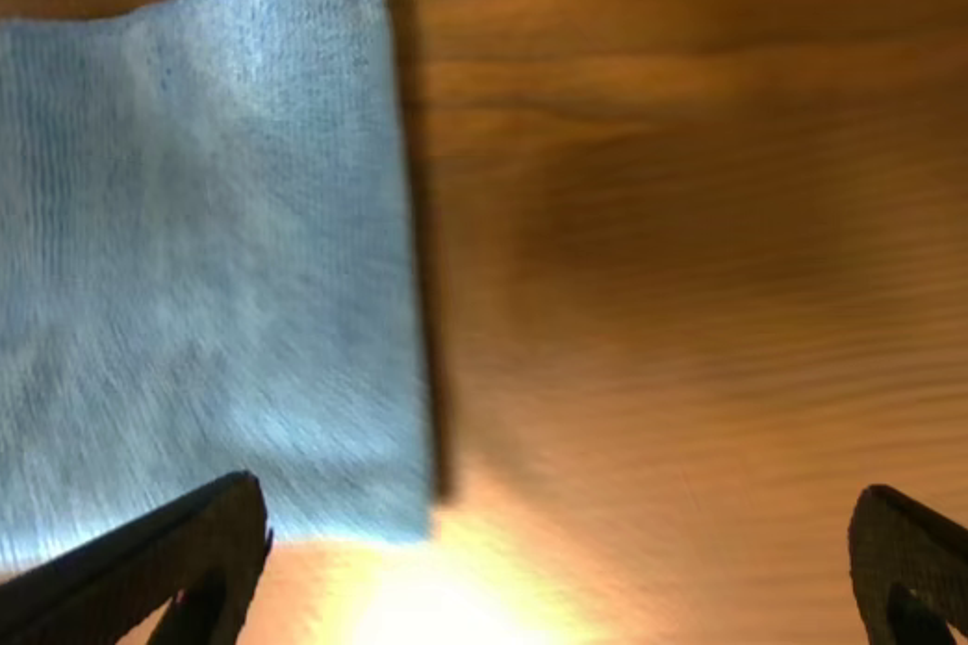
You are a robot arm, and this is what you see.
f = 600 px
<question>The blue cloth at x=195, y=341: still ahead of the fingertips after they advance 0.04 m in the direction they face?
Options: Yes | No</question>
<answer>Yes</answer>
<question>Would a move to the left bring the gripper in line with the blue cloth?
Options: No | Yes</question>
<answer>Yes</answer>
